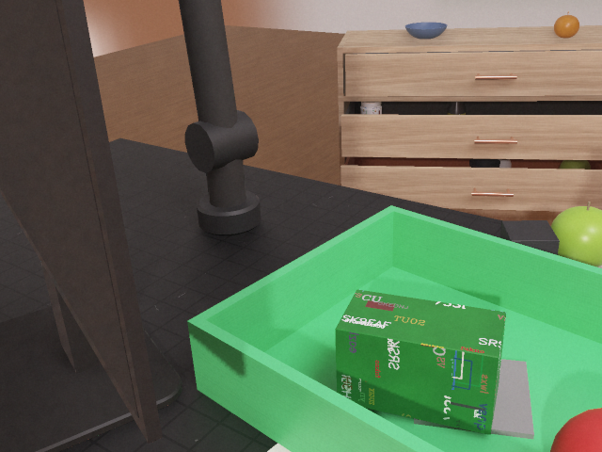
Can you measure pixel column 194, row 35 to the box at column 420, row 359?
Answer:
around 48.4 centimeters
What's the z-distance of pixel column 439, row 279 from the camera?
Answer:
around 74.0 centimeters
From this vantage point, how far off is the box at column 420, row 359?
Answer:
around 51.7 centimeters
